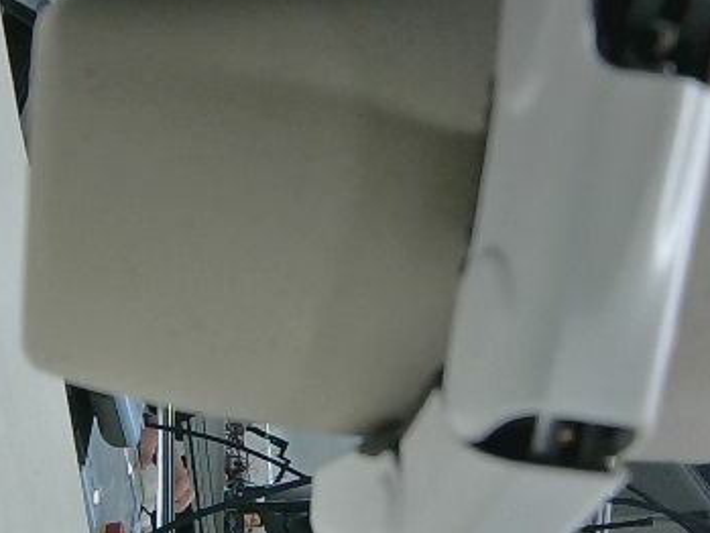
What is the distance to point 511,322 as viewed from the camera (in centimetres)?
8.0

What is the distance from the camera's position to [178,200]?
3.67 inches

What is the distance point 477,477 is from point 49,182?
51 millimetres

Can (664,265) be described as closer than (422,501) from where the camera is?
Yes

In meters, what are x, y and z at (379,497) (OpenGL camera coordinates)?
(0.003, -0.025, -0.106)

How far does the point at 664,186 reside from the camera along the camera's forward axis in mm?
73

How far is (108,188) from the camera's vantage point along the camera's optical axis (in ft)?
0.307

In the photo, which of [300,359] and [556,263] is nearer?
[556,263]

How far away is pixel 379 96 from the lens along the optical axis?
0.091m

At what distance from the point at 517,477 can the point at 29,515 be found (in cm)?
47.1

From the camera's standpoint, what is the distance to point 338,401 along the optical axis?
3.94 inches

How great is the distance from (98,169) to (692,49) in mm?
55

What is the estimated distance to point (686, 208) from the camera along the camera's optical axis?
0.075 m

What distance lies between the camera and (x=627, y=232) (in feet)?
0.244

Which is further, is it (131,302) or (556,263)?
(131,302)

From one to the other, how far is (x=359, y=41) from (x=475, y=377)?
1.33 inches

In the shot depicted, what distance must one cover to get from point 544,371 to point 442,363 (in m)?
0.019

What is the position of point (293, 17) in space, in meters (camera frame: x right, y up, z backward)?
(-0.006, 0.025, -0.092)

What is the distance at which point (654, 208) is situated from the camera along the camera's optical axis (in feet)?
0.242

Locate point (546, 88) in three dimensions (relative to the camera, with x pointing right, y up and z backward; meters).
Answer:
(0.015, 0.014, -0.074)
